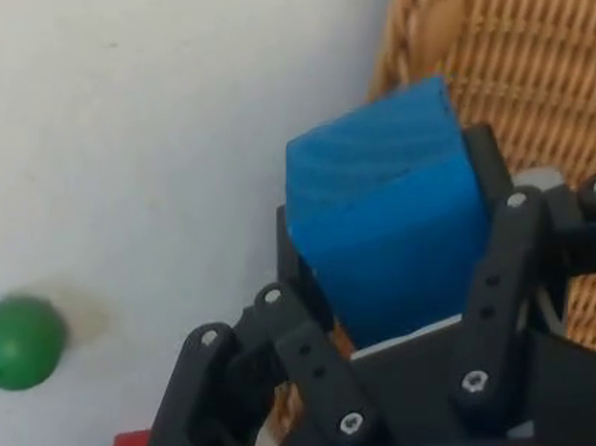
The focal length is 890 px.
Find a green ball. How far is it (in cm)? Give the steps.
Position in the image: (16, 341)
Edge pixels: (17, 297), (17, 389)
Apparent size = 389 - 297 = 92 px
Physical size ≈ 4.4 cm
Depth = focal length * physical size / apparent size = 890 * 4.4 / 92 = 42.6 cm
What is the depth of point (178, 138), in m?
0.383
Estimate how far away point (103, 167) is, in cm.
39.2
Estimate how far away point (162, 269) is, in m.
0.426
